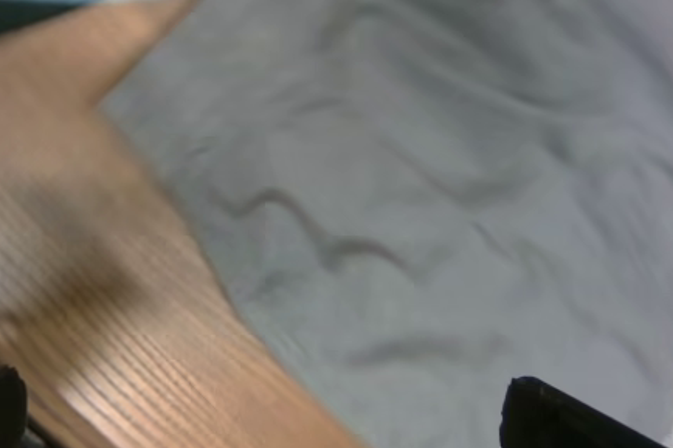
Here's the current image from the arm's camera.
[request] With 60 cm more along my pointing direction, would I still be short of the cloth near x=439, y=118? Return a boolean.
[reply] False
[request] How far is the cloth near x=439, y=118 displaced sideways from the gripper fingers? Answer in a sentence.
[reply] The TCP must translate sideways to align with the cloth near x=439, y=118, by 110 mm to the right.
